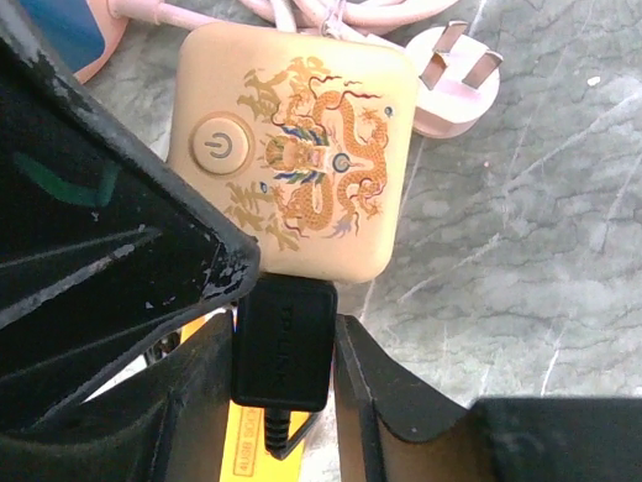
Is the gap between the camera and the point at (x=267, y=298) smaller than 20 centimeters?
(A) Yes
(B) No
(A) Yes
Tell me the distance from the viewpoint to the point at (x=488, y=33).
(A) 5.1 centimeters
(B) 41.6 centimeters
(C) 10.3 centimeters
(D) 20.7 centimeters
(D) 20.7 centimeters
Nearer to camera: the point at (x=219, y=412), or the point at (x=506, y=21)?
(A) the point at (x=506, y=21)
(B) the point at (x=219, y=412)
(B) the point at (x=219, y=412)
distance from camera to the point at (x=347, y=265)?
(A) 12.8 centimeters
(B) 23.0 centimeters
(A) 12.8 centimeters
